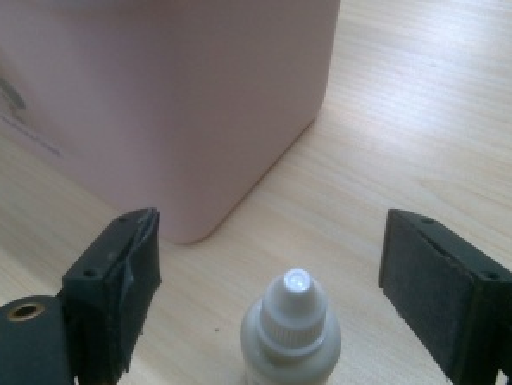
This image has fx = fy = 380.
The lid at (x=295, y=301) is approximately 16mm in width.
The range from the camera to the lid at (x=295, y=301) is 86mm.
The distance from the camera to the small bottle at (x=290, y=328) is 93mm.
